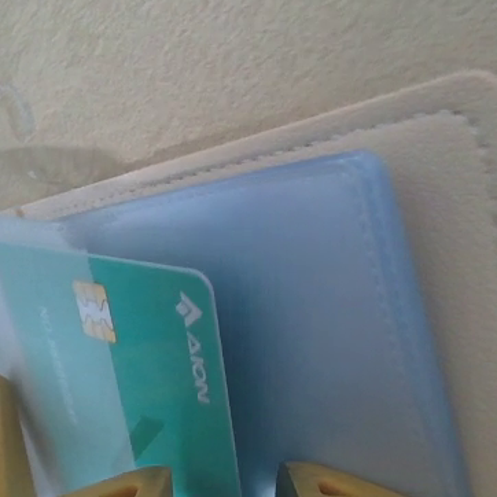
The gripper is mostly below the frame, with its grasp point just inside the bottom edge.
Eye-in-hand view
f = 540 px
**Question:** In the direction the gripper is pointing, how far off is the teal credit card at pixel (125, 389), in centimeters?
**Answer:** 1.3 centimeters along the approach axis.

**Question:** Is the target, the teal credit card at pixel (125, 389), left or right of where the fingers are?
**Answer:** Pretty sure it's left.

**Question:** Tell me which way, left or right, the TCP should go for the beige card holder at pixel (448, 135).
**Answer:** Pretty sure it's right.

